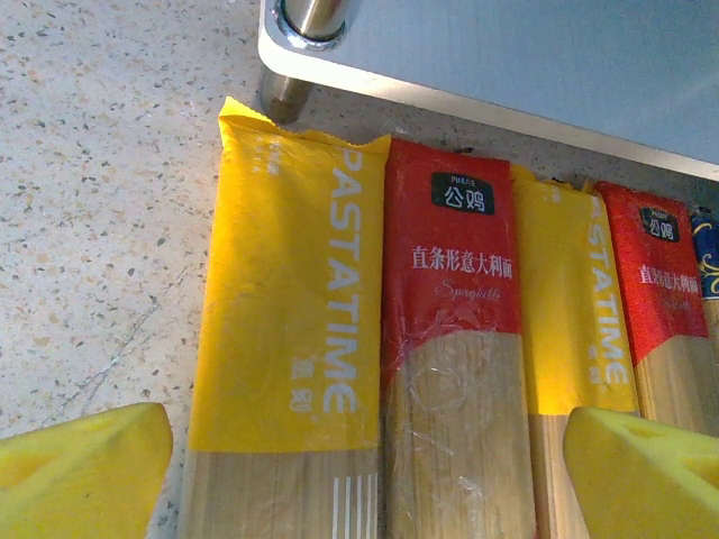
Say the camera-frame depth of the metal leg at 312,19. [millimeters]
about 175 mm
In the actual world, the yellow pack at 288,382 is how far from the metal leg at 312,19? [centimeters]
about 14.9 cm
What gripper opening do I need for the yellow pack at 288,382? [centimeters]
about 8.0 cm
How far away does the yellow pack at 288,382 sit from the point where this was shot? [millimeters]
about 183 mm
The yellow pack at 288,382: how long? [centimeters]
about 14.9 cm
